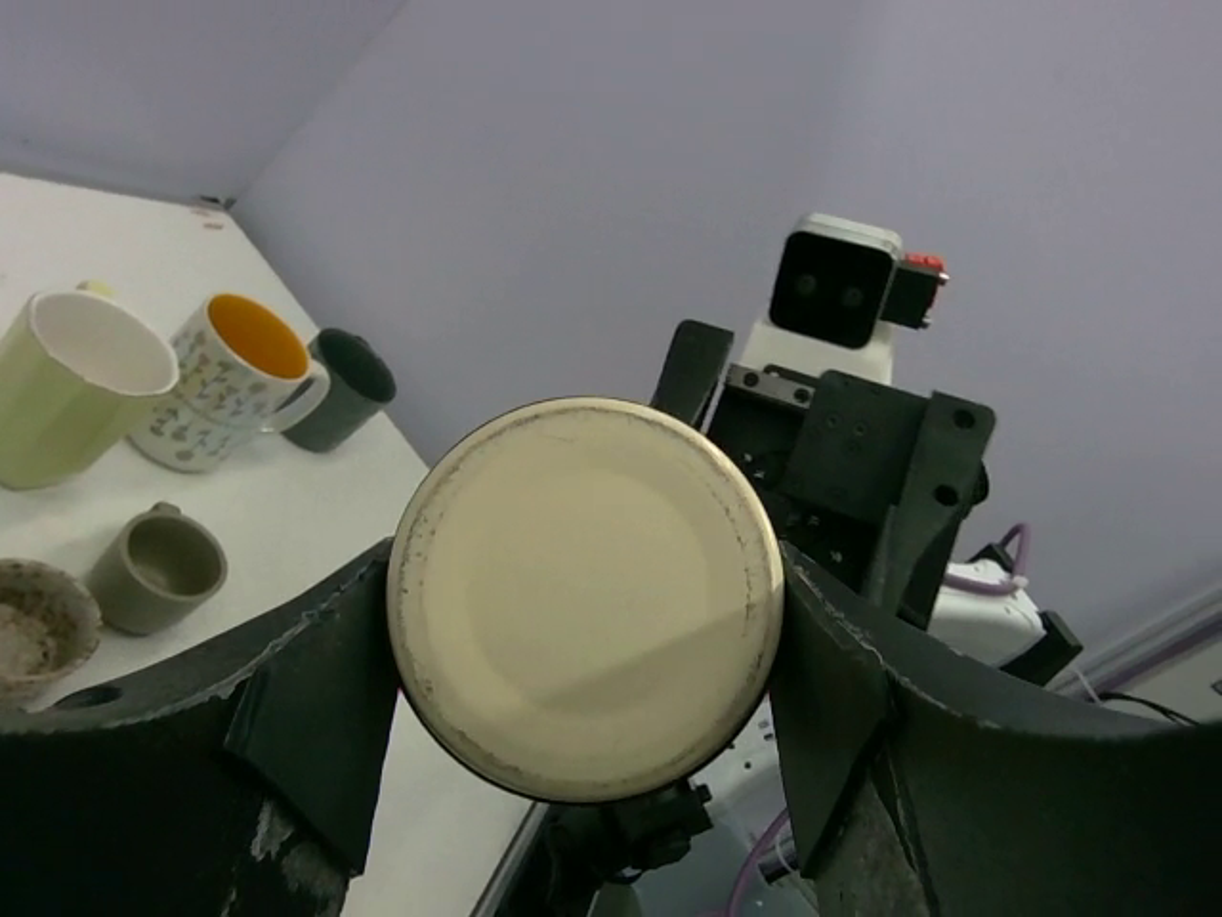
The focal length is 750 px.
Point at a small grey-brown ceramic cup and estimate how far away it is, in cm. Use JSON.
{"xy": [163, 568], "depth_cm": 48.7}
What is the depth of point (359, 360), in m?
0.731
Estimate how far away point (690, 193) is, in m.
0.789
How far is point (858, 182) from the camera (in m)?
0.745
